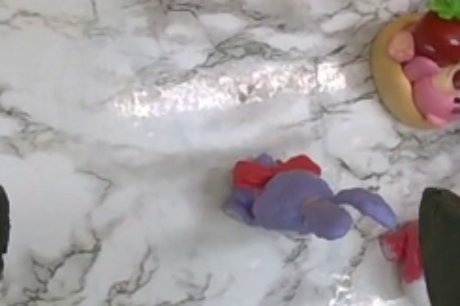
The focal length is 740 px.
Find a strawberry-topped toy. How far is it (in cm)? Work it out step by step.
Position in the image: (427, 79)
Edge pixels: (425, 12), (428, 129)
Apparent span = sqrt((428 - 425)^2 + (129 - 12)^2) = 117 px
Actual span ≈ 6.1 cm
Distance from the camera = focal length * actual span / apparent span = 740 * 6.1 / 117 = 38.6 cm
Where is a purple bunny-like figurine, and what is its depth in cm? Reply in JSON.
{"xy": [276, 196], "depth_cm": 31.8}
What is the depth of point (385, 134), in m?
0.392
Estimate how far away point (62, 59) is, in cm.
33.2
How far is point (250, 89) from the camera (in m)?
0.365
